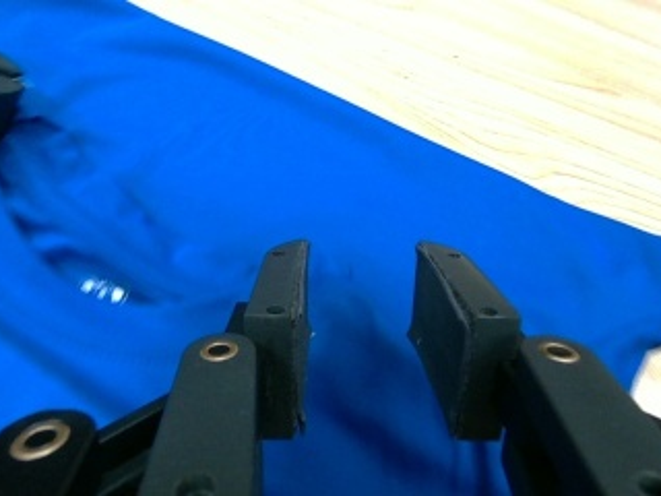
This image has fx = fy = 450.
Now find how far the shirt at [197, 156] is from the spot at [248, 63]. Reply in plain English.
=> Taking depth into account, the spot at [248, 63] and the shirt at [197, 156] are 5.7cm apart.
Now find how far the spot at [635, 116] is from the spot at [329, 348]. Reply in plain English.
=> Taking depth into account, the spot at [329, 348] and the spot at [635, 116] are 19.0cm apart.
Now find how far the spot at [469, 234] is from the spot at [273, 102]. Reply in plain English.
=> Taking depth into account, the spot at [273, 102] and the spot at [469, 234] are 9.8cm apart.
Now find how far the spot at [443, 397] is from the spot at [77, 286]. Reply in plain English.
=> Taking depth into account, the spot at [77, 286] and the spot at [443, 397] are 11.8cm apart.
